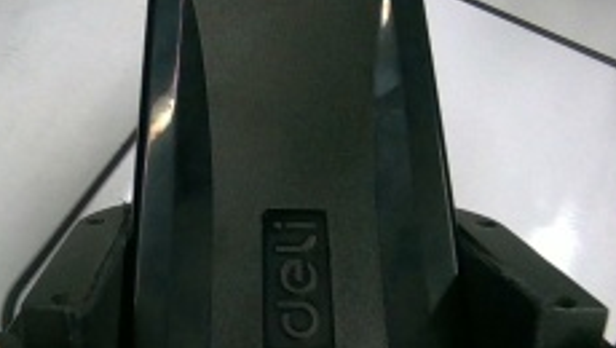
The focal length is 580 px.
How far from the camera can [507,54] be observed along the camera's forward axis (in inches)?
9.47

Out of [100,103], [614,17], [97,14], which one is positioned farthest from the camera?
[614,17]

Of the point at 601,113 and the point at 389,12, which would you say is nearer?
the point at 389,12

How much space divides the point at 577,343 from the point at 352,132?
1.53 inches

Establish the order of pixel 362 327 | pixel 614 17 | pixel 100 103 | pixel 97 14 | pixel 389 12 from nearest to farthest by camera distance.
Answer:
pixel 362 327, pixel 389 12, pixel 100 103, pixel 97 14, pixel 614 17

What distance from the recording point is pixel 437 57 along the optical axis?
0.23 meters

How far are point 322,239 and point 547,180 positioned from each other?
0.515 feet

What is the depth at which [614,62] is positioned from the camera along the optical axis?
24.8 centimetres

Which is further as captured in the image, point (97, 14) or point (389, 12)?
point (97, 14)

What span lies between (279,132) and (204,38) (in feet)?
0.06

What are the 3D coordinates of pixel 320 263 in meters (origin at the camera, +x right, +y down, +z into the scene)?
(0.001, 0.012, 0.076)

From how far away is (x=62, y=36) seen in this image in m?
0.21

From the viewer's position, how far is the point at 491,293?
0.246ft

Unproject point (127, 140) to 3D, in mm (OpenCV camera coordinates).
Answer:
(-60, -11, 188)

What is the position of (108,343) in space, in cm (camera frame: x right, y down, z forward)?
(-2.5, 2.1, 6.9)

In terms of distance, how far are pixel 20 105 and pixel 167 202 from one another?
0.14 m

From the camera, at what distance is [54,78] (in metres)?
0.20

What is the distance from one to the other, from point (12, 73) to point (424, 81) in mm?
165

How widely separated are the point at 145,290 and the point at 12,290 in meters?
0.11

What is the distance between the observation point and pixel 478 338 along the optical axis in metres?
0.08

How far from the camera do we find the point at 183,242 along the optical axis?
7.6 cm

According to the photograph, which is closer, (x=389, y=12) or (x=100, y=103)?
(x=389, y=12)

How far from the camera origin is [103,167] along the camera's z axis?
0.18 meters
